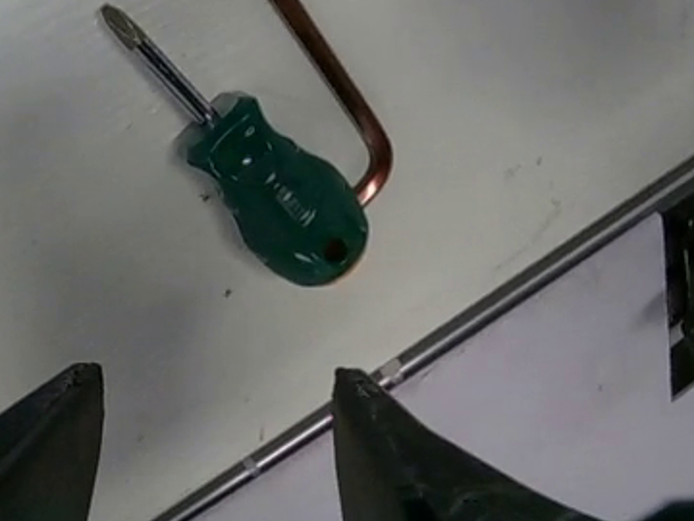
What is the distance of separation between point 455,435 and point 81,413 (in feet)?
0.73

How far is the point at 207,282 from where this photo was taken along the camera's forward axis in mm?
237

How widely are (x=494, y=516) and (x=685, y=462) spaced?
1.308 feet

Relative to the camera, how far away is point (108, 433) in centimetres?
24.3

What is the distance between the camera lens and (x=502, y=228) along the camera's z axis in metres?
0.29

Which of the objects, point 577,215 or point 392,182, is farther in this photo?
point 577,215

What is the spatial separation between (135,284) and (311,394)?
0.09 m

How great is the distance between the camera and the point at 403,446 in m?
0.10

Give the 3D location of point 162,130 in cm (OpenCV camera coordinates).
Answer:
(-5.1, -3.6, 20.9)

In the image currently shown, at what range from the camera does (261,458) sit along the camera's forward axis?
280mm

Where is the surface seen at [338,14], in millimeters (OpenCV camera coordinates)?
(-3, -70, 220)

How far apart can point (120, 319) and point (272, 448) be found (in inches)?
3.39

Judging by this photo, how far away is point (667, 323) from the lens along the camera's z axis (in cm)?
36.0

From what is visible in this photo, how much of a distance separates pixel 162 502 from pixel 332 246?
0.12m

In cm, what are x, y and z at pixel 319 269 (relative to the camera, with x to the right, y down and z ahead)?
(-0.8, 0.3, 21.5)

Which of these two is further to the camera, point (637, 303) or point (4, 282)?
point (637, 303)

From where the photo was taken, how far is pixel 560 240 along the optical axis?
0.31 m

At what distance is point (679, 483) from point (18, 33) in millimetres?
409

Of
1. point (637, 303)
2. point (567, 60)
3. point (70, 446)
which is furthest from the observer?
point (637, 303)

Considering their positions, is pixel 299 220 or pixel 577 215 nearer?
pixel 299 220

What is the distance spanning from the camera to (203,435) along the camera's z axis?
0.26 metres

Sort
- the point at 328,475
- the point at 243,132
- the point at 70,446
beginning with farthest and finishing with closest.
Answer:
the point at 328,475 → the point at 243,132 → the point at 70,446

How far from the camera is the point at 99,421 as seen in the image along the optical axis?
5.56 inches
